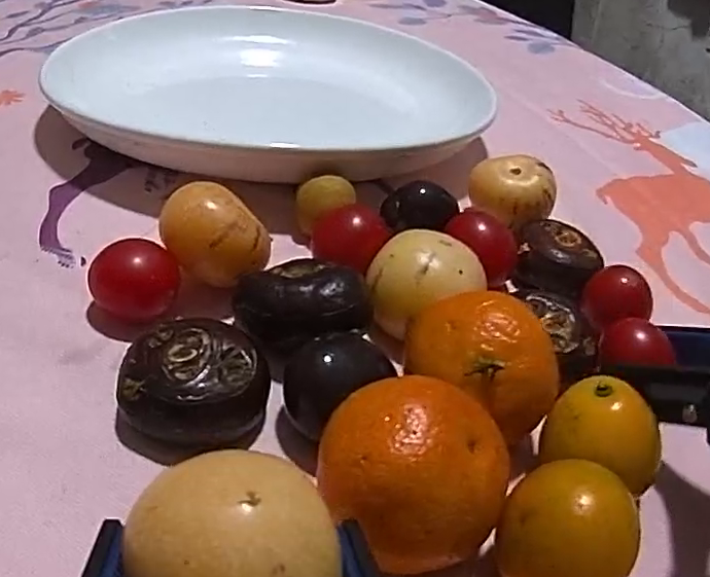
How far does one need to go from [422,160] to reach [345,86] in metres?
0.144

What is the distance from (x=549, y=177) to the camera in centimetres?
28.0

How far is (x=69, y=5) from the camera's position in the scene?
57.7 centimetres

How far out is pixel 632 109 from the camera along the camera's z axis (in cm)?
49.4

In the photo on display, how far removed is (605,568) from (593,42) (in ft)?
6.609

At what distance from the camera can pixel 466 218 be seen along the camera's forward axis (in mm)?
245

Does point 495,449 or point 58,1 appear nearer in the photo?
point 495,449

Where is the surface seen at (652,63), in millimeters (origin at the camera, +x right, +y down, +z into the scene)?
(888, -671, 1625)

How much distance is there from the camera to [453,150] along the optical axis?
0.294 meters

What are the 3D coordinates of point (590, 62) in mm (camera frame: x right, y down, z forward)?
(243, -230, 581)

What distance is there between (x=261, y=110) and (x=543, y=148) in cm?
17.7

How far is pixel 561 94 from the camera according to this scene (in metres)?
0.491

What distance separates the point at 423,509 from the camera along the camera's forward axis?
0.125 m

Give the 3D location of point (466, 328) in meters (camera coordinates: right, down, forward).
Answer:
(0.031, 0.010, 0.172)

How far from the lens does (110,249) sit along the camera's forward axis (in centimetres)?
20.1

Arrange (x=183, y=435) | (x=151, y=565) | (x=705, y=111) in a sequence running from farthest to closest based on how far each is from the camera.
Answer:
1. (x=705, y=111)
2. (x=183, y=435)
3. (x=151, y=565)

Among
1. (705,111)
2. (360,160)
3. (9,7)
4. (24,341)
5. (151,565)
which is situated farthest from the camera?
(705,111)

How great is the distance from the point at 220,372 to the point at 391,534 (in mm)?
67

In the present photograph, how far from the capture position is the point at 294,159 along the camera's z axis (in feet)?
0.837

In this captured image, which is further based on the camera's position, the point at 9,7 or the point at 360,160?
the point at 9,7

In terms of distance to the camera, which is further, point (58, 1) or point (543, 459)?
point (58, 1)

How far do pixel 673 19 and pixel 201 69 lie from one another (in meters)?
1.630

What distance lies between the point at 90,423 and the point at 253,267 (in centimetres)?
7.7
